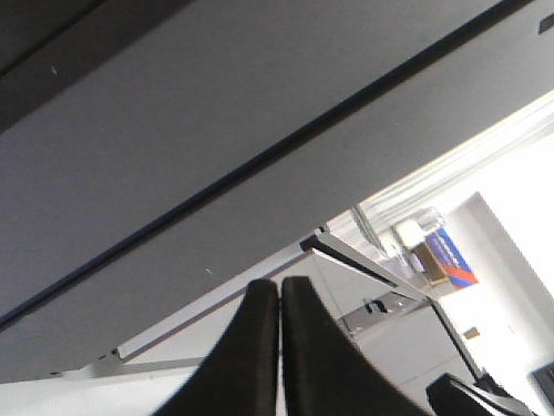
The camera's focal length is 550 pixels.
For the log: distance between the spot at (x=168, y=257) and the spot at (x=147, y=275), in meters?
0.088 meters

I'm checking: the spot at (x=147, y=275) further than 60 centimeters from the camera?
Yep

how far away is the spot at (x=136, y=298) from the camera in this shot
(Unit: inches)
52.1 inches

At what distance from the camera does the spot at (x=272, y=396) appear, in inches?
3.0 inches

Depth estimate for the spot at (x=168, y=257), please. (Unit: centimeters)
116.2 centimeters

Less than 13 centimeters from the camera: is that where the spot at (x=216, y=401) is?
Yep

